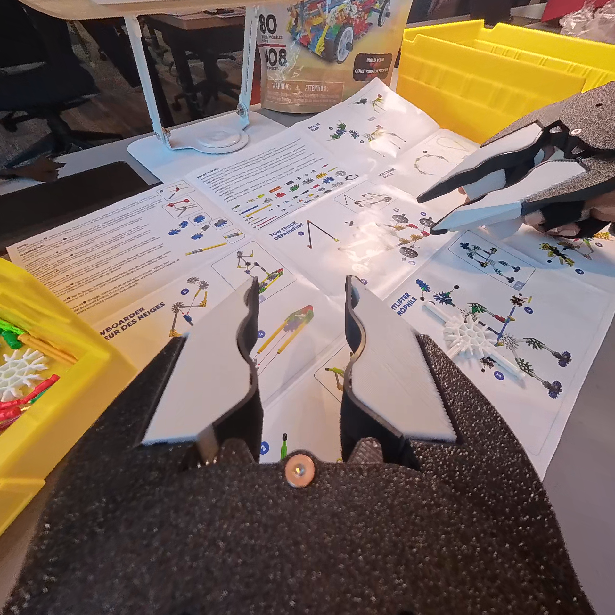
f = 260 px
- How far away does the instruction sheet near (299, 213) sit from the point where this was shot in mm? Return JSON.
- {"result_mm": 296}
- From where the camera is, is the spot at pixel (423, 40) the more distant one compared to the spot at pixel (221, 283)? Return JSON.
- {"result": true}
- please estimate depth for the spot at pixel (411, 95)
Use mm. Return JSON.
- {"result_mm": 451}
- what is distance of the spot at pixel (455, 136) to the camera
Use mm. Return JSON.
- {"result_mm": 400}
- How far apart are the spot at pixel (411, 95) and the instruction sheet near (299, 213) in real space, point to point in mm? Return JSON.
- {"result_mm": 358}
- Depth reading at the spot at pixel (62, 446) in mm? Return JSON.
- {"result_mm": 129}
